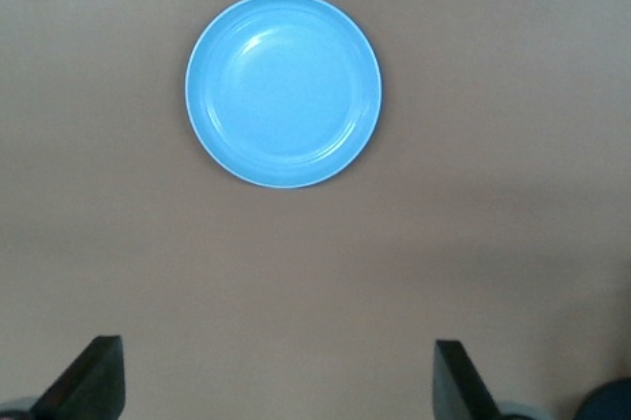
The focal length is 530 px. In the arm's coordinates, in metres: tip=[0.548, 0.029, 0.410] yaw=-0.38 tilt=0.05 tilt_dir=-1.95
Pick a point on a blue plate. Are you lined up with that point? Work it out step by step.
Blue plate: at (282, 89)
Where the gripper would land: (304, 152)
Offset right in the picture ≈ -0.021 m
Offset up in the picture ≈ 0.067 m
Picture right, in the arm's axes = (cos(yaw), sin(yaw)) = (cos(-0.38), sin(-0.38)) = (0.929, -0.371)
Picture up, in the arm's axes = (-sin(yaw), cos(yaw)) = (0.371, 0.929)
Move = offset right * picture right + offset up * picture up = -0.021 * (0.929, -0.371) + 0.067 * (0.371, 0.929) = (0.005, 0.070) m
Target = tip + move = (0.548, 0.029) + (0.005, 0.070) = (0.553, 0.099) m
Distance to move = sqrt(0.005^2 + 0.070^2) = 0.070 m
Lined up (within 0.02 m)? 0.070 >= 0.02, so no
